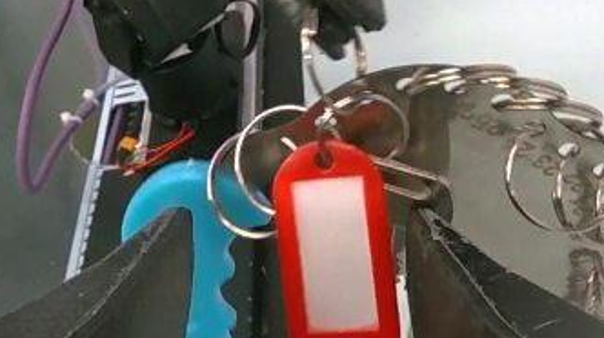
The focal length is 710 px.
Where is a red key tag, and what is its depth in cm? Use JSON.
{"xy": [337, 257], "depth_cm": 13.7}
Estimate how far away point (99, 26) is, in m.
0.45
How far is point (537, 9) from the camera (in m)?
0.53
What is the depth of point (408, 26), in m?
0.56
